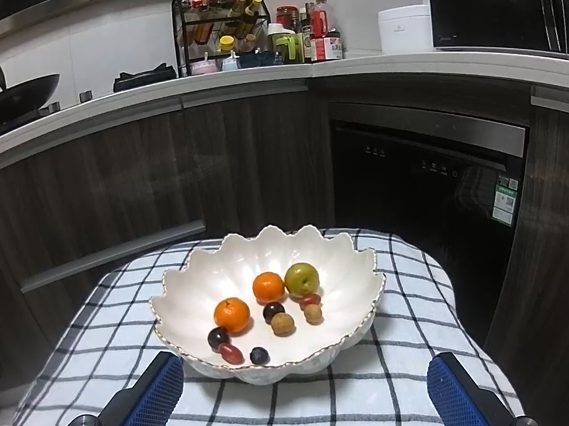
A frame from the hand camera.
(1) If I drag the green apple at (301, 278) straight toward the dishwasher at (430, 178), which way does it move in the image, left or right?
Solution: right
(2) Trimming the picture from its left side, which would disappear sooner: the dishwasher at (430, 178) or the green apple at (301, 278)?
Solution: the green apple
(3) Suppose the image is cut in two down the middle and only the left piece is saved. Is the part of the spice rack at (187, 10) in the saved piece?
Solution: yes
